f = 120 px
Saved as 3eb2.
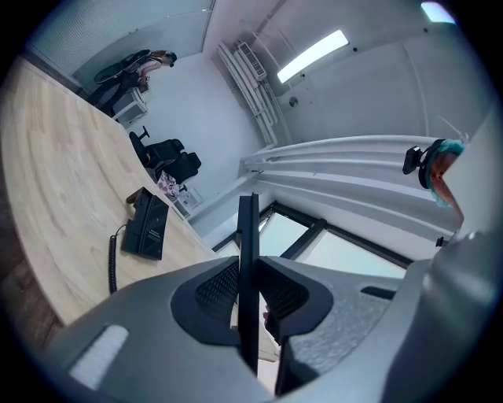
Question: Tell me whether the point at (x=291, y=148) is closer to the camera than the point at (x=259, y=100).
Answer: Yes

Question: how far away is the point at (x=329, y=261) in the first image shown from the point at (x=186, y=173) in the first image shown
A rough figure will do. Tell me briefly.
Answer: Estimated: 9 feet.

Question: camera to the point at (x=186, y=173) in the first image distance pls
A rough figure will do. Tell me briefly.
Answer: The depth is 7 feet.

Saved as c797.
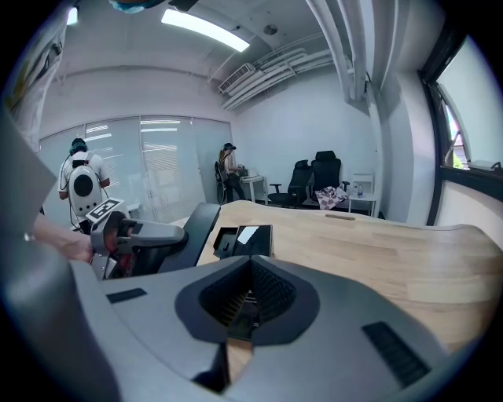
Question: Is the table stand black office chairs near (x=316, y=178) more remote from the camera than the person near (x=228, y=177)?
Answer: No

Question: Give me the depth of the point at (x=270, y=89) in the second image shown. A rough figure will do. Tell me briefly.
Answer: Somewhere near 7 feet.

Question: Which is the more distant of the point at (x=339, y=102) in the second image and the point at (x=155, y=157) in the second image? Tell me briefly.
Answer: The farther one is the point at (x=155, y=157) in the second image.

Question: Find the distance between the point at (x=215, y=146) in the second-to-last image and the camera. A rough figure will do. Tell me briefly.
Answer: About 8 feet.

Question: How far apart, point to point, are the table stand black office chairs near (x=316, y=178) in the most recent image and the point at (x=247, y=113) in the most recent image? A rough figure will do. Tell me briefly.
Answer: Around 8 feet, point to point.

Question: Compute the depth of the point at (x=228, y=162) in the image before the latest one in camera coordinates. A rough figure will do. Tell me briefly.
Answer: Close to 9 feet.

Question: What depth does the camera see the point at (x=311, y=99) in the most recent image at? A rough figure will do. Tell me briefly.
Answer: Around 6 feet.

